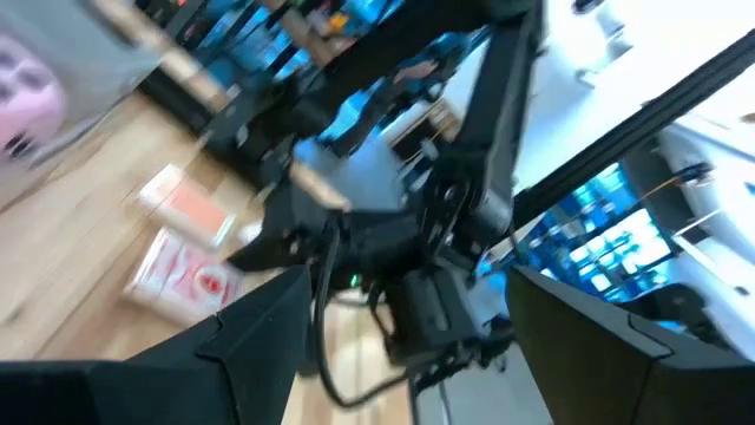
- the pink die L-R distance from jaws: 24.1 cm to the left
- required vertical TCP shift to the pink die, wrist frame: 4.2 cm up
- remaining stroke from fingertips to the pink die: 16.5 cm
